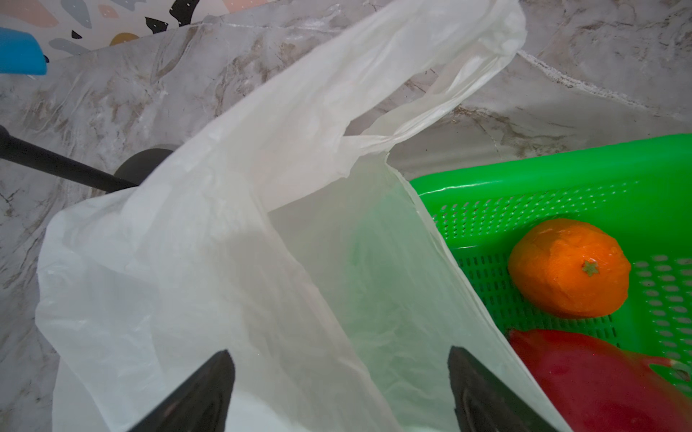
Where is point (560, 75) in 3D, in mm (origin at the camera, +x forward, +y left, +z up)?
(253, -227, 146)

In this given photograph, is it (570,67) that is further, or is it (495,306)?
(570,67)

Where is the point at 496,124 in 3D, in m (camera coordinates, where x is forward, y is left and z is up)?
(0.252, -0.160, 0.098)

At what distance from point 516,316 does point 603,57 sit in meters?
0.27

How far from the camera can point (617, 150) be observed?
14.4cm

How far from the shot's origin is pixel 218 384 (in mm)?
75

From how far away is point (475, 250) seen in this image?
227 mm

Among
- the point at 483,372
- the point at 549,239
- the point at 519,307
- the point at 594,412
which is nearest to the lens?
the point at 483,372

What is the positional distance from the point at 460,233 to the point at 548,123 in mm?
158

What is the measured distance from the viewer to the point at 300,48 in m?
0.30

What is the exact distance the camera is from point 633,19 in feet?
0.83

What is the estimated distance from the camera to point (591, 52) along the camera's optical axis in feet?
0.83

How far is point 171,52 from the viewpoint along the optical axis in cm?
32.8

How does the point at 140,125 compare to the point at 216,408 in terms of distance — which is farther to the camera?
the point at 140,125

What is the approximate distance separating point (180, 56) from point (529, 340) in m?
0.48

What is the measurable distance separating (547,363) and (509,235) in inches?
3.71

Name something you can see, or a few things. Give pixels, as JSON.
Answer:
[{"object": "plastic bag", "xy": [225, 243]}]

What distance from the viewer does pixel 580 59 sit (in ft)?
0.83
